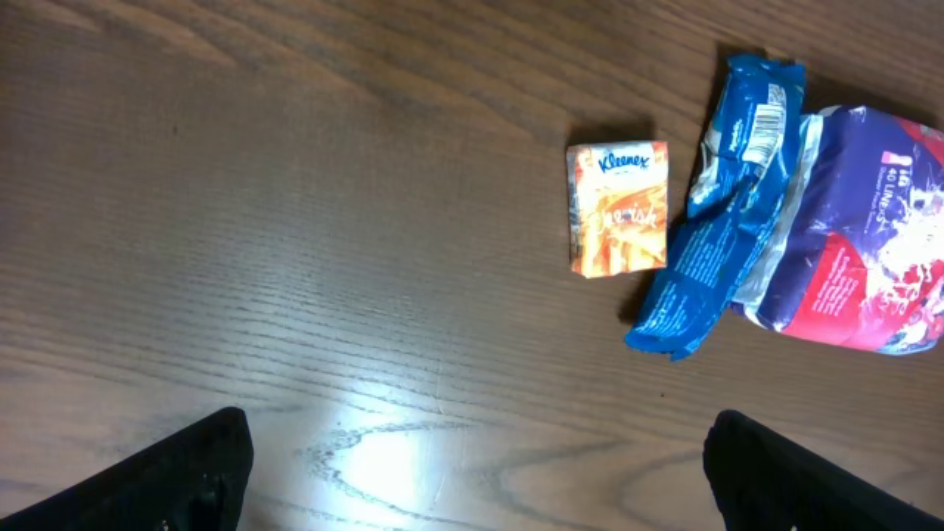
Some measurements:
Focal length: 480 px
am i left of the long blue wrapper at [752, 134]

Yes.

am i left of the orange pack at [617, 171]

Yes.

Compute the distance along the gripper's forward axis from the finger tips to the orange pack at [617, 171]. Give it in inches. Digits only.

7.3

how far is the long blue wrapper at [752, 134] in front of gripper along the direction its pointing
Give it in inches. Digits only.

8.0

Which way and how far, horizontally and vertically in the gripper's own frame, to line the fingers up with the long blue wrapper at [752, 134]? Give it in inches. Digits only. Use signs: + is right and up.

6.1, 0.8

